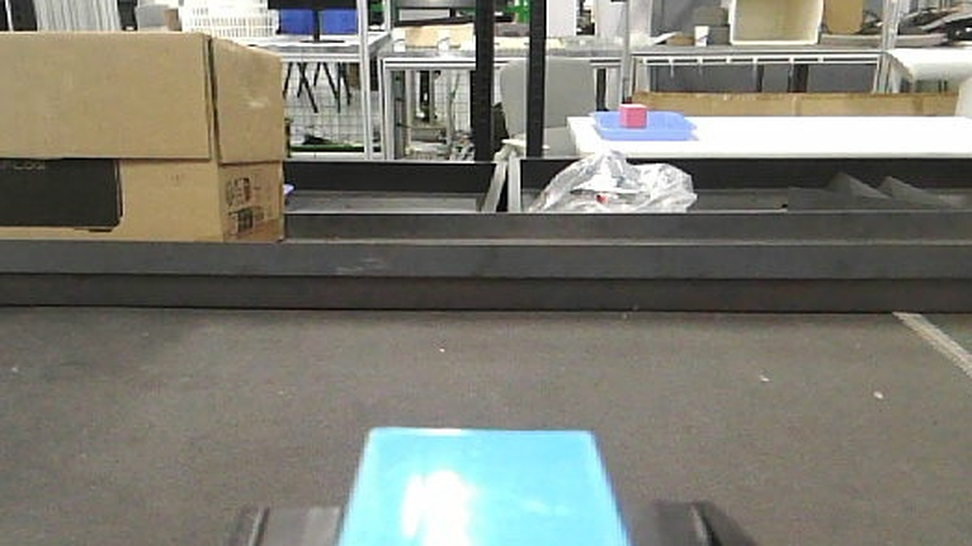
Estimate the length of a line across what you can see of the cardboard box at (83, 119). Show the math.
Physical span ≈ 21.6 cm
Opposite edges: (83, 34), (83, 236)
Span in the image = 236 - 34 = 202 px
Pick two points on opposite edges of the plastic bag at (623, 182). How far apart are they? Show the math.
Physical span ≈ 26.3 cm
Opposite edges: (551, 182), (692, 182)
Span in the image = 692 - 551 = 141 px
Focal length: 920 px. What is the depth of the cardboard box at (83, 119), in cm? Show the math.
Distance = focal length × physical span / span in the image = 920 × 21.6 / 202 = 98.4 cm
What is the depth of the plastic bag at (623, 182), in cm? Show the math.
Distance = focal length × physical span / span in the image = 920 × 26.3 / 141 = 171.6 cm
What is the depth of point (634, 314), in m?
0.987
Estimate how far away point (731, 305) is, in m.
0.993
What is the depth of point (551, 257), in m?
0.980
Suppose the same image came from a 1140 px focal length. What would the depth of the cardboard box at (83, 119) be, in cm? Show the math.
Distance = focal length × physical span / span in the image = 1140 × 21.6 / 202 = 121.9 cm
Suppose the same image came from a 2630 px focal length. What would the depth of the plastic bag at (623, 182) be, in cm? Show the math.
Distance = focal length × physical span / span in the image = 2630 × 26.3 / 141 = 490.6 cm
